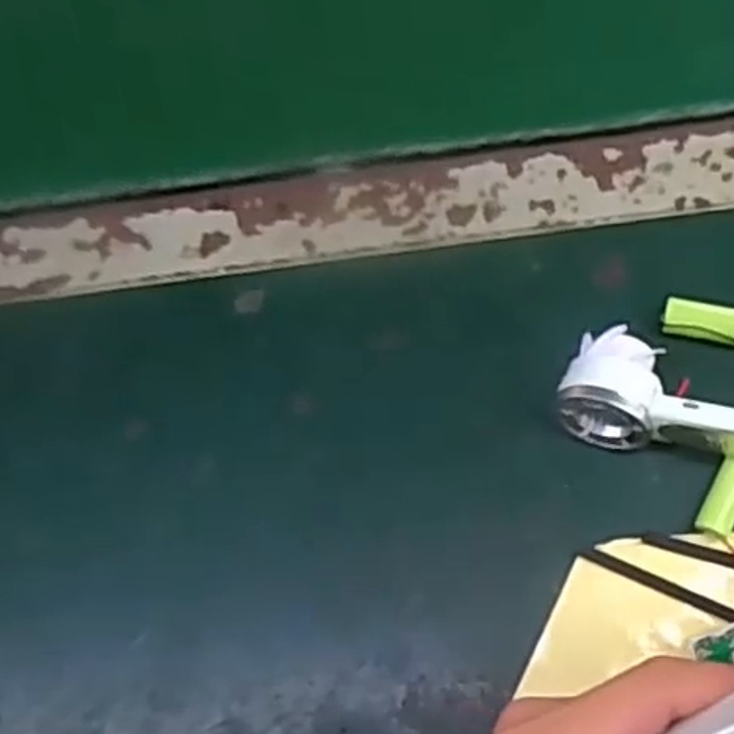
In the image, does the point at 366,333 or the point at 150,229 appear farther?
the point at 150,229

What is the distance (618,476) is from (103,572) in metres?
0.213

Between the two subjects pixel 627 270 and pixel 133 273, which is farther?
pixel 133 273

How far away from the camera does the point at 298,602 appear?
1.303ft

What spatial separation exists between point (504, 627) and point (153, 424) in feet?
0.568

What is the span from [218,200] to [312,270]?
0.058 meters

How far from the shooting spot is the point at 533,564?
0.375 m

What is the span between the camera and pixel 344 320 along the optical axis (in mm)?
439

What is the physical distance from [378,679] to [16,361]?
215mm

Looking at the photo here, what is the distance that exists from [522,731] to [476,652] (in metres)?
0.128

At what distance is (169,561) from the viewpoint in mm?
411

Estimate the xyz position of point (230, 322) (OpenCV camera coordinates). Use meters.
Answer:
(-0.055, -0.017, 0.446)

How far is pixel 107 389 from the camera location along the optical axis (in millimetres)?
449

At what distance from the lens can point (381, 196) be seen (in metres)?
0.455

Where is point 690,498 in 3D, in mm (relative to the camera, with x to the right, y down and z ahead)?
(127, 51, 367)

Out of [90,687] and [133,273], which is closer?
[90,687]

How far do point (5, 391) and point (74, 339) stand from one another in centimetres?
3.7

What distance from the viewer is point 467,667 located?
0.370 metres

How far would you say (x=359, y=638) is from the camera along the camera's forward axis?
15.20 inches

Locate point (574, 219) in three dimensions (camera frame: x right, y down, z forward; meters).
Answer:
(0.091, -0.063, 0.430)

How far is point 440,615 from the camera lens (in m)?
0.381
